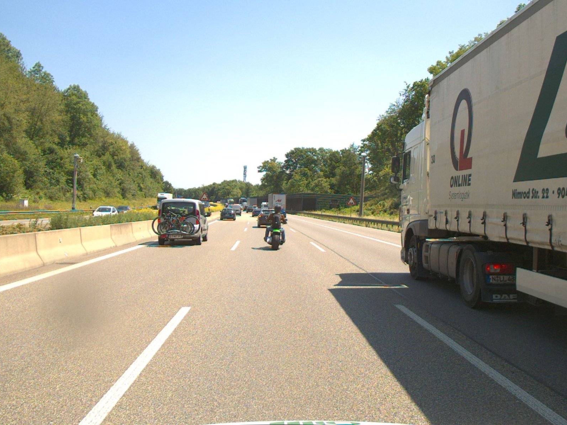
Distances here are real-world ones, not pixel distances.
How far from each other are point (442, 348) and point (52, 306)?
19.1 ft

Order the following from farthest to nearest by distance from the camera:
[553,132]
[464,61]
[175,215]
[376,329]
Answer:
[175,215] → [464,61] → [376,329] → [553,132]

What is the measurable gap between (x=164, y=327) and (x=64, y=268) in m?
7.82

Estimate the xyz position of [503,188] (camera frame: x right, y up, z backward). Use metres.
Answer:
(3.10, 0.32, -8.06)

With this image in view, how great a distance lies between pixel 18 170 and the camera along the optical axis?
237ft

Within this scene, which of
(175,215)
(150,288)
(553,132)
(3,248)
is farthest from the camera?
(175,215)

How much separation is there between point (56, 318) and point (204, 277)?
5086 mm

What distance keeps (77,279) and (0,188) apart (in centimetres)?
6812

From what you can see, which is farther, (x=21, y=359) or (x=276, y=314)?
(x=276, y=314)

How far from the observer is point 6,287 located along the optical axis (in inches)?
428

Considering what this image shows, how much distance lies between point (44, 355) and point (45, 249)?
9835mm

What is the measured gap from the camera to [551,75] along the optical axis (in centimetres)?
672

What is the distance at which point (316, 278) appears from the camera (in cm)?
1283

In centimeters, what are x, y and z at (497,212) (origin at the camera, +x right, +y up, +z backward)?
(308, 0, -826)

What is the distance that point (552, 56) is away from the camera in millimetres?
6683

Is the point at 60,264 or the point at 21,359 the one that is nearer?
the point at 21,359

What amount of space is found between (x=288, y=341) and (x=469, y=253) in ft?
14.0

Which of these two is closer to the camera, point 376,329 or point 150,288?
point 376,329

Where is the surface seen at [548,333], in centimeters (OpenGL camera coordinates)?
(339, -148, -733)

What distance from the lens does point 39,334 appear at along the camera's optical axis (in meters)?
6.86

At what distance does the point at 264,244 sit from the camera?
80.1 feet

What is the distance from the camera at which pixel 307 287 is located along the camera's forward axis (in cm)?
1139

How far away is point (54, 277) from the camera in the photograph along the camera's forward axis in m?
12.5
